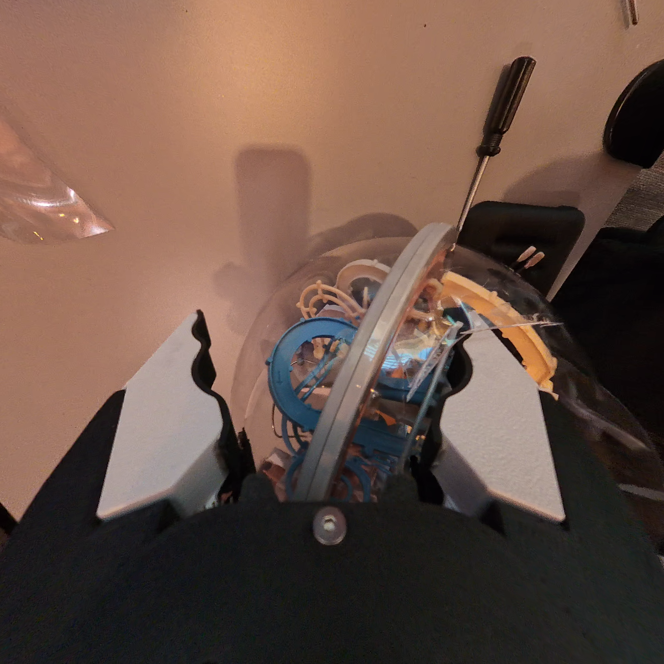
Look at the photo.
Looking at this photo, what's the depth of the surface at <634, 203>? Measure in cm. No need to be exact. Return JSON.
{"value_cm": 110}
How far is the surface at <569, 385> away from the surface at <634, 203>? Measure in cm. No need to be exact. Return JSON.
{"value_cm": 155}
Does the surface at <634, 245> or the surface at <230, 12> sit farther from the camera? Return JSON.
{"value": "surface at <634, 245>"}
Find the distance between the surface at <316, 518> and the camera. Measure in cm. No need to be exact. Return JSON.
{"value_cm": 5}
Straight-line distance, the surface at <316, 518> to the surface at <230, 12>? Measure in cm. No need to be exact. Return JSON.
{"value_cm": 23}
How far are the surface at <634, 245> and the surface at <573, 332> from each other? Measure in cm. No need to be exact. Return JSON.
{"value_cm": 14}
